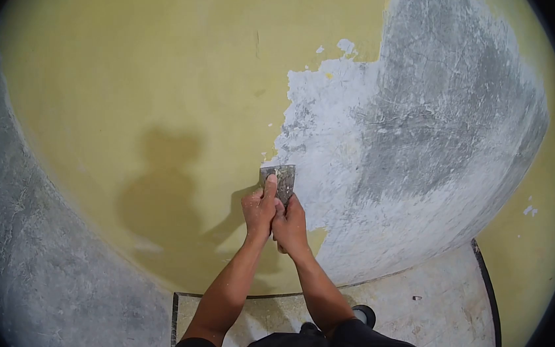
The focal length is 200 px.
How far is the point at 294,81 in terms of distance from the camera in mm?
288

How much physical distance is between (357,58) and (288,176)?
258 mm

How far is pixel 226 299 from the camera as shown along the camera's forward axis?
32.5 cm

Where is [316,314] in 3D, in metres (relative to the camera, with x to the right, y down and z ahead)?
(0.091, 0.312, 0.362)

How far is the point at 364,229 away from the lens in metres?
0.64

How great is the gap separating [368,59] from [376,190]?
13.68 inches

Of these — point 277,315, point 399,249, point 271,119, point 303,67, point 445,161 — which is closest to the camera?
point 303,67

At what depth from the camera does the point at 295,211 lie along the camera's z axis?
371 millimetres

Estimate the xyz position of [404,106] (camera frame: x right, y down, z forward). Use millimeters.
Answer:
(248, -128, 321)

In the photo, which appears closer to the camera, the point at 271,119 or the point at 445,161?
the point at 271,119

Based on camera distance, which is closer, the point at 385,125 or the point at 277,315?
the point at 385,125

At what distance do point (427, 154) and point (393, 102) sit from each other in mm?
218

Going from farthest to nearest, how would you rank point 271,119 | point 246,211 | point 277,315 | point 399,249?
point 277,315, point 399,249, point 246,211, point 271,119

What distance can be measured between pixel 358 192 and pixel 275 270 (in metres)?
0.81

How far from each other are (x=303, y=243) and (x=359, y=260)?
2.263 ft

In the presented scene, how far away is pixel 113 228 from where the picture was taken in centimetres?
57.4

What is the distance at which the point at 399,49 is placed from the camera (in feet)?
0.80

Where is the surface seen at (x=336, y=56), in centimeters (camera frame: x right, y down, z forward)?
(9.1, -17.4, 25.8)

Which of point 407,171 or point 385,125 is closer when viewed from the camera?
point 385,125

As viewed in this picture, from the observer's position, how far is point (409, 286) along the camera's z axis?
1.24 metres

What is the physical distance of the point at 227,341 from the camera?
3.269 feet

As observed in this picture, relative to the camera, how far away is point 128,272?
2.380ft

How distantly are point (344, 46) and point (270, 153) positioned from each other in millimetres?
233
